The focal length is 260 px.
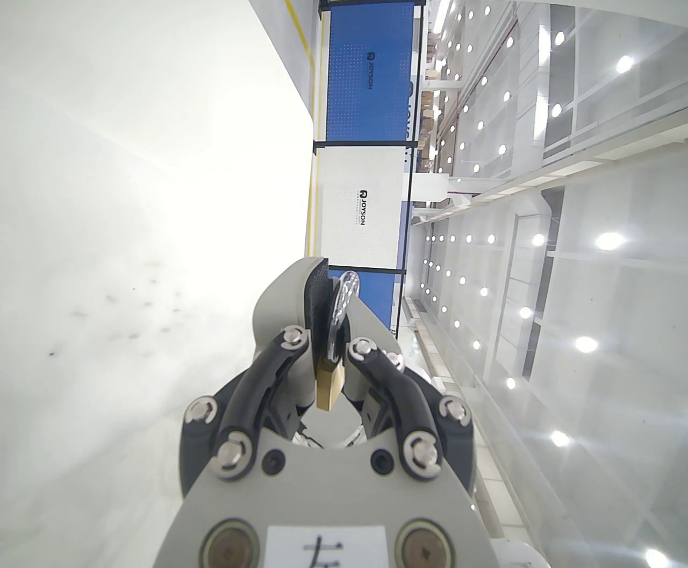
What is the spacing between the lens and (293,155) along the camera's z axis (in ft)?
1.52

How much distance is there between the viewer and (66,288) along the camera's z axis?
0.441ft

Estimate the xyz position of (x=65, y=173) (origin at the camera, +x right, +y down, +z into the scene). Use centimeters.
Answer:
(-14.4, -5.9, 12.5)

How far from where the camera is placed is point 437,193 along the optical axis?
7509 millimetres

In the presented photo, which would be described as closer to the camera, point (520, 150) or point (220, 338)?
point (220, 338)

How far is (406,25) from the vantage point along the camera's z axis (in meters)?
2.21

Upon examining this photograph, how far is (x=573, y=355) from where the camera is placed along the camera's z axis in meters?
5.04

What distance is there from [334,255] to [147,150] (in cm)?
294.1

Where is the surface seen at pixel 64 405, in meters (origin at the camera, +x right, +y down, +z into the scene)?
(-0.160, 0.072, 0.138)

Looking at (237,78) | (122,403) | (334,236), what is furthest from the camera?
(334,236)

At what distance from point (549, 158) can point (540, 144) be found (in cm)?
46.0

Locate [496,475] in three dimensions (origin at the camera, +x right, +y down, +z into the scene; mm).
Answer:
(3999, 4774, 6046)

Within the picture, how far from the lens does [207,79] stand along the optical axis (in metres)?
0.22

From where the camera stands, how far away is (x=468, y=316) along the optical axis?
864.4 centimetres

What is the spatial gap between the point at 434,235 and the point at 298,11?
901.5 centimetres

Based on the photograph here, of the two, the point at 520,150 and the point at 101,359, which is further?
the point at 520,150

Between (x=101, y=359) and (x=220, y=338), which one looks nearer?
(x=101, y=359)

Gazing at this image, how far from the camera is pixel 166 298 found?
0.687ft

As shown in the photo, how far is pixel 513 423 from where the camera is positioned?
6.50 meters

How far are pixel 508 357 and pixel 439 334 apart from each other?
2900 mm

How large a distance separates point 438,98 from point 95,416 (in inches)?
436.56

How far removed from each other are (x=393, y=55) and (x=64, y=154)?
3140 mm

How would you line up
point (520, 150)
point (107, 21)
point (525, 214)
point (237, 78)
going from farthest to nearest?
1. point (525, 214)
2. point (520, 150)
3. point (237, 78)
4. point (107, 21)
